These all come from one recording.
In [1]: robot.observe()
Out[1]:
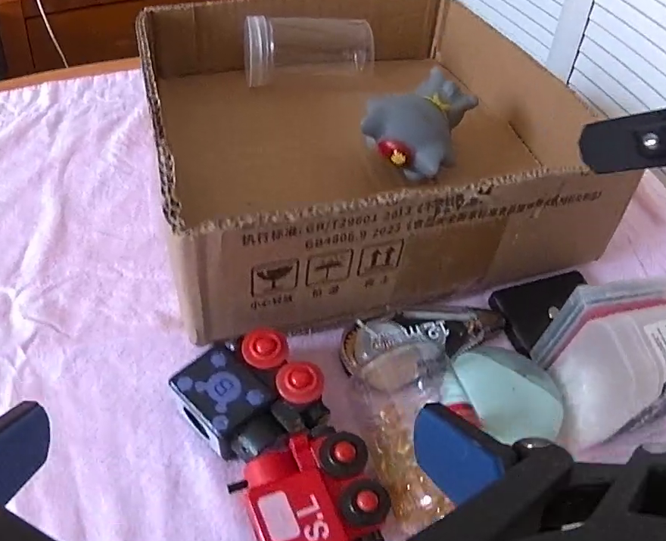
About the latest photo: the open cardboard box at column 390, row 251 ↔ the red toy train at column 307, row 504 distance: 0.113m.
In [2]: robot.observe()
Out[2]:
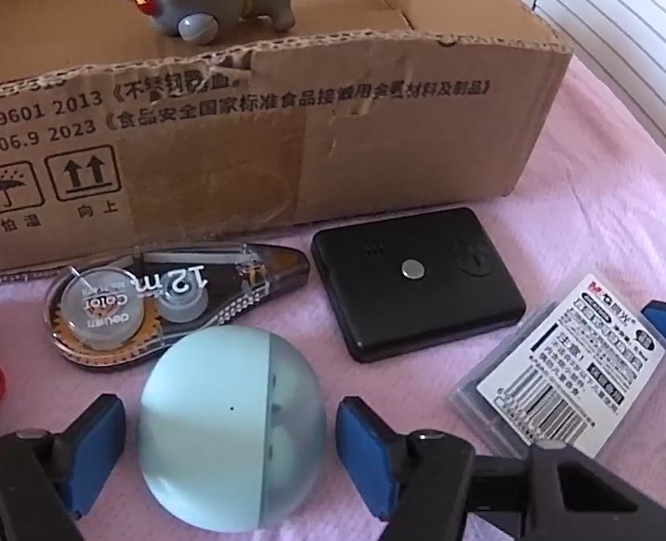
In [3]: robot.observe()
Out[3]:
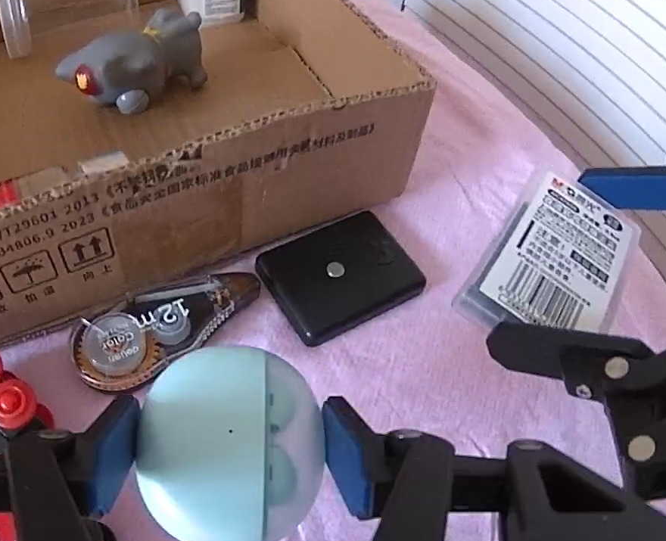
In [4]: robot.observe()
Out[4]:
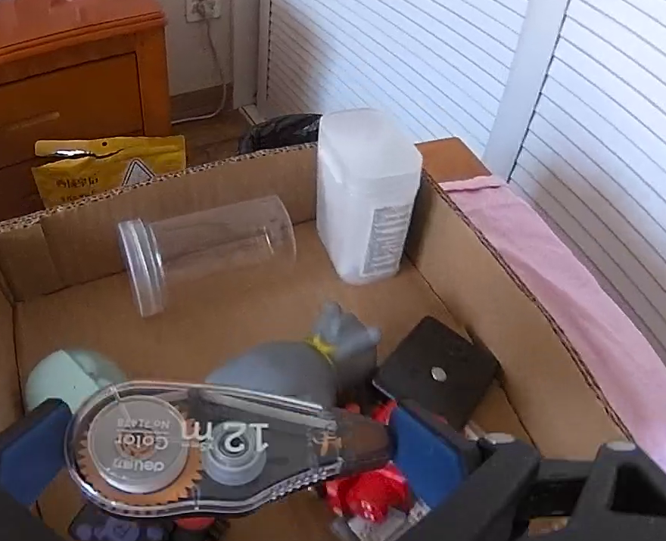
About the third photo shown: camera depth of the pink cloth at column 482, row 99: 0.363m.
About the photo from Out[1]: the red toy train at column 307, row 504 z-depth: 0.189m.
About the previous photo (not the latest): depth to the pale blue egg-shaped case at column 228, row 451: 0.127m.
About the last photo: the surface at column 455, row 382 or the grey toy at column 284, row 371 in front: The grey toy at column 284, row 371.
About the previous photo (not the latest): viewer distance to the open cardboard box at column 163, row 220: 0.211m.
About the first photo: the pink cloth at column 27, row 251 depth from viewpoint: 0.286m.
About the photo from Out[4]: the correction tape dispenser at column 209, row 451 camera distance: 0.132m.
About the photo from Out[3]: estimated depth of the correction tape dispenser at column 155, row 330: 0.225m.
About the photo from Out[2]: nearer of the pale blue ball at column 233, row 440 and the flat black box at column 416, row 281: The pale blue ball.
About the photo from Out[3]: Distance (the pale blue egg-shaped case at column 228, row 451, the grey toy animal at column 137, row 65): 0.202m.
